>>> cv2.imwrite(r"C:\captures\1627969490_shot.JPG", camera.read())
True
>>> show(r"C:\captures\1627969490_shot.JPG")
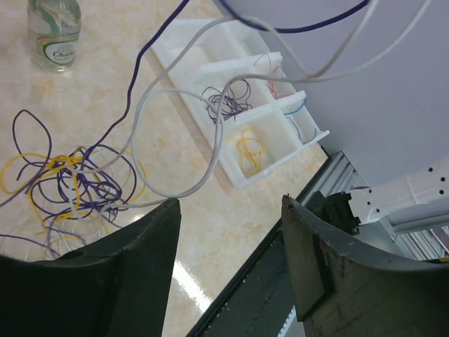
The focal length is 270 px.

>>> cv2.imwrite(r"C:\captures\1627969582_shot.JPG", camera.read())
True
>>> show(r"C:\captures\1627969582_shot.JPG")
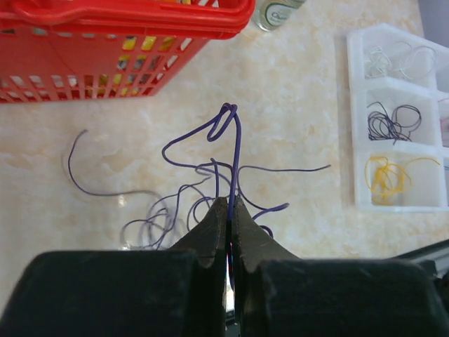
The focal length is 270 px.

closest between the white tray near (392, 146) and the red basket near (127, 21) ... the red basket
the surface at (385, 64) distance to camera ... 61.3 cm
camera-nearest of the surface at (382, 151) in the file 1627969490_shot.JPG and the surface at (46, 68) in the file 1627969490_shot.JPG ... the surface at (46, 68) in the file 1627969490_shot.JPG
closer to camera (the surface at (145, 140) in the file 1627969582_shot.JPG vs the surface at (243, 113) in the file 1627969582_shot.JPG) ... the surface at (145, 140) in the file 1627969582_shot.JPG
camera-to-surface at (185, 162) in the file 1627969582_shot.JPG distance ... 41.9 cm
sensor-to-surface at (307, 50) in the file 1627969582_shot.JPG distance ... 54.4 cm
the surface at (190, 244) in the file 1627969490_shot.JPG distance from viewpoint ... 47.7 cm
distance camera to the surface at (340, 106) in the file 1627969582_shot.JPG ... 56.2 cm
